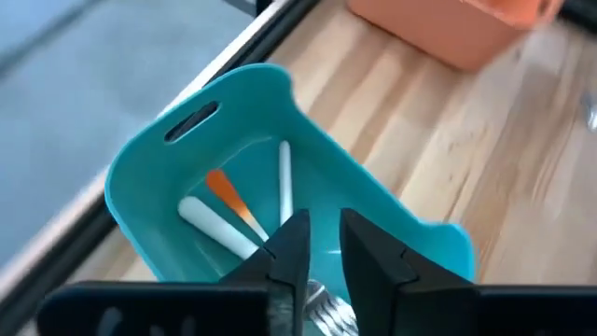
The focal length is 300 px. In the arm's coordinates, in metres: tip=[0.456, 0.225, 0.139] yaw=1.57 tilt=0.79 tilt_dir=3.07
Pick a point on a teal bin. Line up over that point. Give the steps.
Teal bin: at (160, 167)
Spot straight below the gripper: (302, 271)
Error right in the image ≈ -0.106 m
Error up in the image ≈ 0.067 m
Image right, in the arm's axes = (cos(yaw), sin(yaw)) = (cos(1.57), sin(1.57)) = (0.001, 1.000)
Image up, in the arm's axes = (-sin(yaw), cos(yaw)) = (-1.000, 0.001)
Move = error right × image right + error up × image up = -0.106 × (0.001, 1.000) + 0.067 × (-1.000, 0.001) = (-0.067, -0.106) m
New position = tip + move = (0.456, 0.225) + (-0.067, -0.106) = (0.389, 0.119) m
Length of the move = √((-0.067)² + (-0.106)²) = 0.125 m
Lined up before moving (within 0.02 m)? 0.125 ≥ 0.02, so no
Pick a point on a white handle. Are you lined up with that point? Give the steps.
White handle: at (196, 211)
Spot straight below the gripper: (302, 271)
Error right in the image ≈ -0.082 m
Error up in the image ≈ 0.041 m
Image right, in the arm's axes = (cos(yaw), sin(yaw)) = (cos(1.57), sin(1.57)) = (0.001, 1.000)
Image up, in the arm's axes = (-sin(yaw), cos(yaw)) = (-1.000, 0.001)
Move = error right × image right + error up × image up = -0.082 × (0.001, 1.000) + 0.041 × (-1.000, 0.001) = (-0.041, -0.082) m
New position = tip + move = (0.456, 0.225) + (-0.041, -0.082) = (0.415, 0.143) m
Length of the move = √((-0.041)² + (-0.082)²) = 0.092 m
Lined up (within 0.02 m)? 0.092 ≥ 0.02, so no
